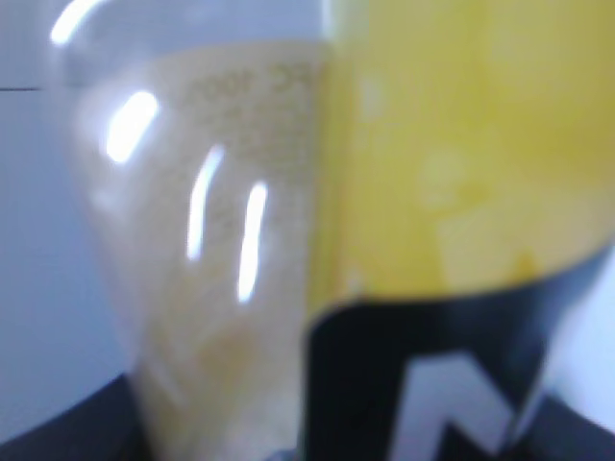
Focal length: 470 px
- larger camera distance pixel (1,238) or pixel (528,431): pixel (1,238)
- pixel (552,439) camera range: 0.066m
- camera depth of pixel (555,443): 0.064m
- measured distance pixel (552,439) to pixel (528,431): 0.004m
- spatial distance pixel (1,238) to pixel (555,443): 0.237m
